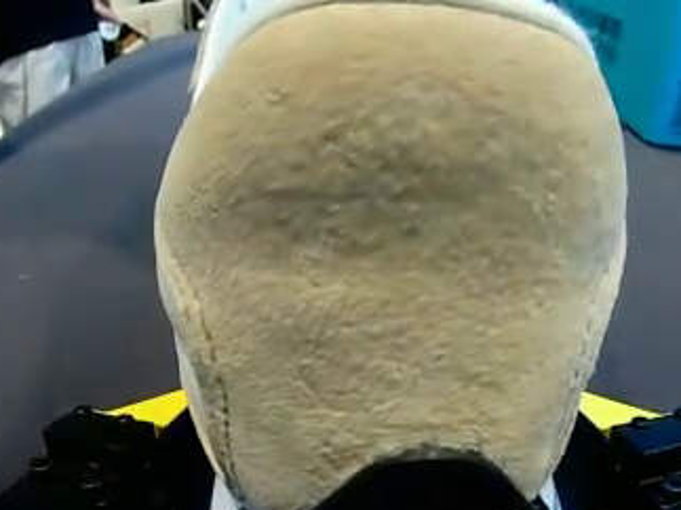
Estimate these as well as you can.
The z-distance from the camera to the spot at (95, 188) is 260 mm.
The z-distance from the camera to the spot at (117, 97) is 429 mm.
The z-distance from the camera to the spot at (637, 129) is 304 mm.
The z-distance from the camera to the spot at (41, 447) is 118 mm.
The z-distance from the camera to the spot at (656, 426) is 66 mm.
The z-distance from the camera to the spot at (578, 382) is 63 mm.
